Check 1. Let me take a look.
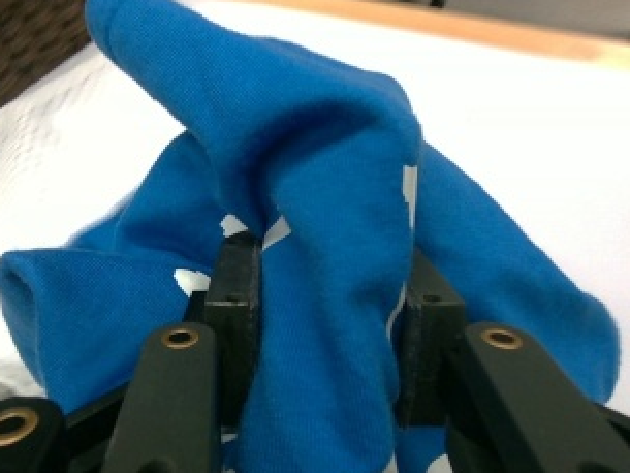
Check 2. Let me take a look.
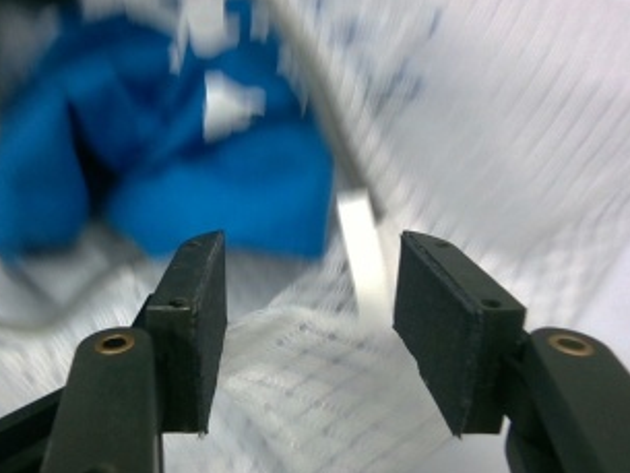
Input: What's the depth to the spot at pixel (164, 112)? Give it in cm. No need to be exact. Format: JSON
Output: {"result_cm": 15}
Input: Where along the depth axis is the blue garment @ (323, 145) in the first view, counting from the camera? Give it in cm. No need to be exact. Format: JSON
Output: {"result_cm": 9}
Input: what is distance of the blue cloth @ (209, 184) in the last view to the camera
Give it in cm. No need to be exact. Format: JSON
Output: {"result_cm": 15}
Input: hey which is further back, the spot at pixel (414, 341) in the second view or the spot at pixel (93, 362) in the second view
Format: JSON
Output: {"result": "spot at pixel (414, 341) in the second view"}
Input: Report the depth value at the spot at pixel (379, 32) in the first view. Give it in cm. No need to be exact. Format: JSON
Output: {"result_cm": 36}
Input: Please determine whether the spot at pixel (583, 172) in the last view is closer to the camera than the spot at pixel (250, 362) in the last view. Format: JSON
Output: {"result": false}
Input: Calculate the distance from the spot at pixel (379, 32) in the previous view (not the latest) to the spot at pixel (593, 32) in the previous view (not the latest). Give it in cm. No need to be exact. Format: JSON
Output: {"result_cm": 157}
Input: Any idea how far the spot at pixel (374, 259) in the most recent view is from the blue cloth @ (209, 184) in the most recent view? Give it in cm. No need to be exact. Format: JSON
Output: {"result_cm": 6}
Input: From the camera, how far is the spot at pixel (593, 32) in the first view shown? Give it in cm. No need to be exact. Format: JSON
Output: {"result_cm": 157}
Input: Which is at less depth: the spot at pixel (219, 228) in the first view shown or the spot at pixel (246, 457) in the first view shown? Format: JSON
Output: {"result": "spot at pixel (246, 457) in the first view shown"}
